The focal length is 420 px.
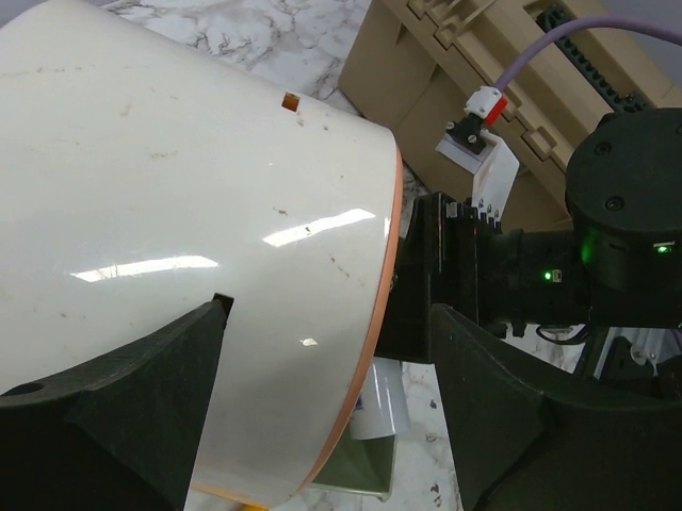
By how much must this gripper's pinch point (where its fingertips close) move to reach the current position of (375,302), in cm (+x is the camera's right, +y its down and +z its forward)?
(1.9, -0.2, 1.8)

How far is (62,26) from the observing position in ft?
0.557

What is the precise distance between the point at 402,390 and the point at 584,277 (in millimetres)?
140

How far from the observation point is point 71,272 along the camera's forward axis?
0.138m

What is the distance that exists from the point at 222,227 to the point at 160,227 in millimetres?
21

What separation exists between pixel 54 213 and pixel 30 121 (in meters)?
0.036

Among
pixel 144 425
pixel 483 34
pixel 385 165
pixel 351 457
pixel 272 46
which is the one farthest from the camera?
pixel 272 46

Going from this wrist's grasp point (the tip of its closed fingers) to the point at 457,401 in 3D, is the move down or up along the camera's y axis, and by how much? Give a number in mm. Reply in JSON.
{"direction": "down", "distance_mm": 20}

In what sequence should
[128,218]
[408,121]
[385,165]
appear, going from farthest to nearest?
[408,121], [385,165], [128,218]

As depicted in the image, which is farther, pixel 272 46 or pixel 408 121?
pixel 272 46

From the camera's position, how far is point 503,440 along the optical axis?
0.271 ft

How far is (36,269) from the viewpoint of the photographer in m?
0.135

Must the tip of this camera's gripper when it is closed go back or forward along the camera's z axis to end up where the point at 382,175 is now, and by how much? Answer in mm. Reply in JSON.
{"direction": "forward", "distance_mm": 42}

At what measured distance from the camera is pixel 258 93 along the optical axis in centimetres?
19.4

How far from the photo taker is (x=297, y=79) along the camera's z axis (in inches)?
21.24

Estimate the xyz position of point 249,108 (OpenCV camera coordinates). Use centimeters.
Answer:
(-4.2, -6.7, 18.4)

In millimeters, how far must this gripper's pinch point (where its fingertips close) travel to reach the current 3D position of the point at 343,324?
17

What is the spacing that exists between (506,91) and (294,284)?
33.1cm

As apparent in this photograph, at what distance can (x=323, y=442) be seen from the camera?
0.168 m

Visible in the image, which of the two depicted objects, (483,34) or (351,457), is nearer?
(351,457)

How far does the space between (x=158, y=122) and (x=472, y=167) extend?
0.192 meters

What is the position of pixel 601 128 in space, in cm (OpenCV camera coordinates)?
(10.8, -5.6, 17.3)

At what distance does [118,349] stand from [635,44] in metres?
0.590

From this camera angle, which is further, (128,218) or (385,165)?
(385,165)

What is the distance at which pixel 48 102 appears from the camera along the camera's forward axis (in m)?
0.150

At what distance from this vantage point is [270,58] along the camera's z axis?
0.534 m

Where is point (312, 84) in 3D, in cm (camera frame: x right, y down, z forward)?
(-4.2, -23.2, 54.7)
